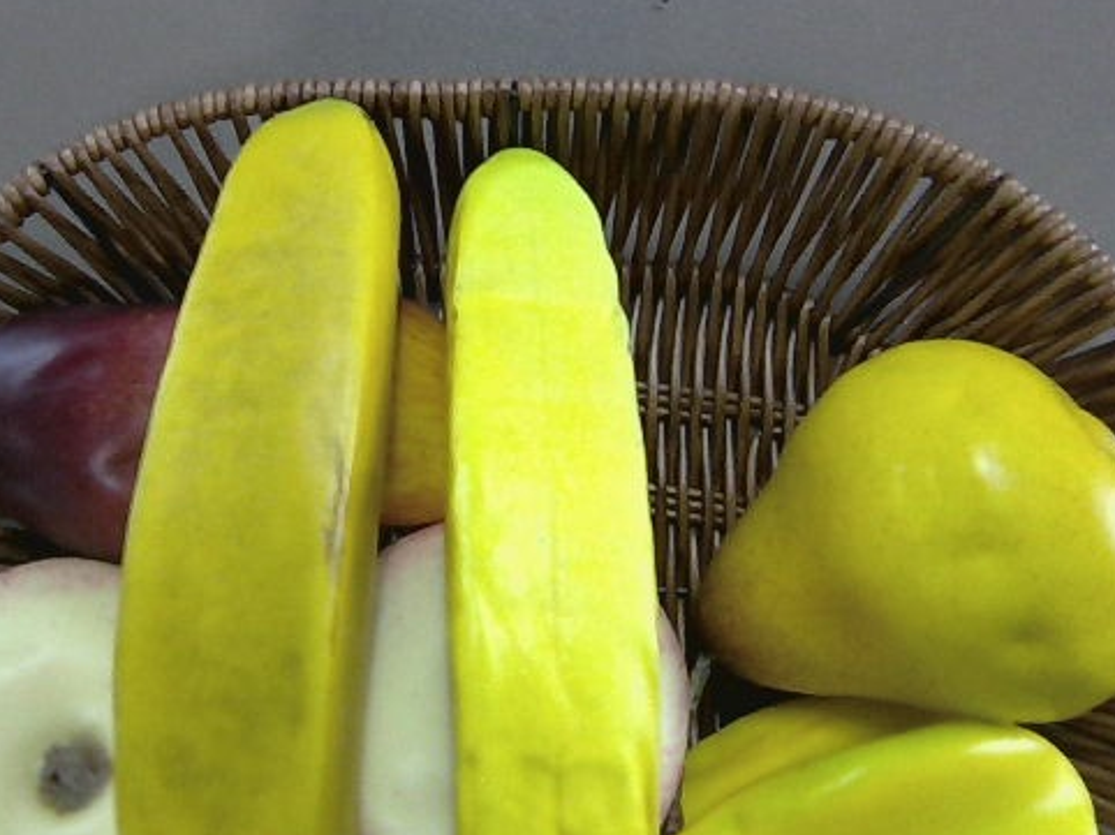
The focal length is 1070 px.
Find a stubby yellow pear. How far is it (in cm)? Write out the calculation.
Location: (954, 544)
Edges: (875, 698), (1067, 395)
Size in pixels = sqrt((1067 - 875)^2 + (698 - 395)^2) = 359 px
Physical size ≈ 7.0 cm
Distance from the camera = focal length * physical size / size in pixels = 1070 * 7.0 / 359 = 20.9 cm
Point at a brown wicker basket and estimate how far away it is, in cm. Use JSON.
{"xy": [794, 234], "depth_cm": 25.4}
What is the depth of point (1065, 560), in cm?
18.6
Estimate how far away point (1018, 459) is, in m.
0.192
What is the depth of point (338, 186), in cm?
19.9
